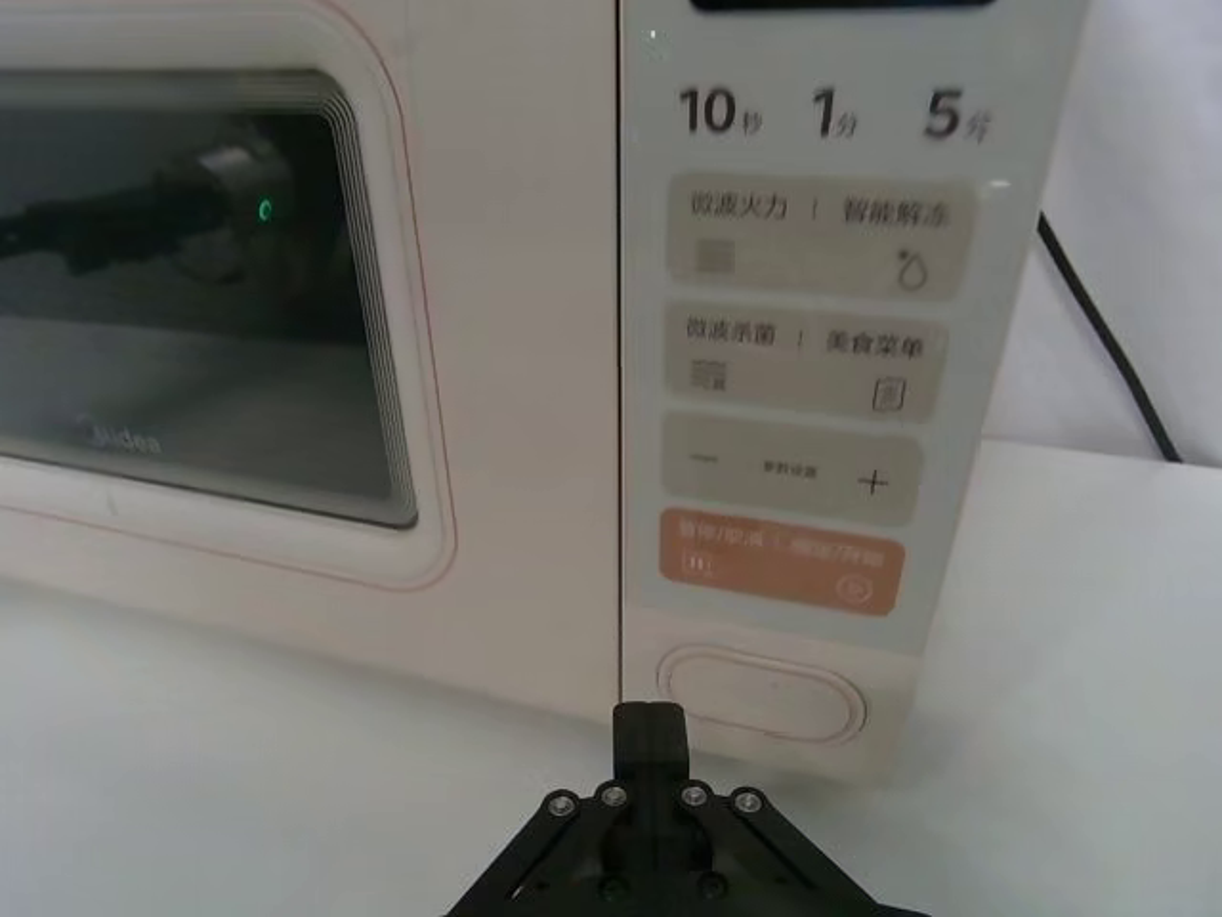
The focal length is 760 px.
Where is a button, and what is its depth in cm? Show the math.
Pixel: (791, 702)
Edges: (660, 674), (865, 717)
Size in pixels = sqrt((865 - 660)^2 + (717 - 674)^2) = 209 px
Physical size ≈ 5.8 cm
Distance = focal length * physical size / size in pixels = 760 * 5.8 / 209 = 21.1 cm
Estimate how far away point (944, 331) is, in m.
0.151
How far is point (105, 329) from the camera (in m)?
0.229
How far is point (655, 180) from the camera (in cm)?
15.4
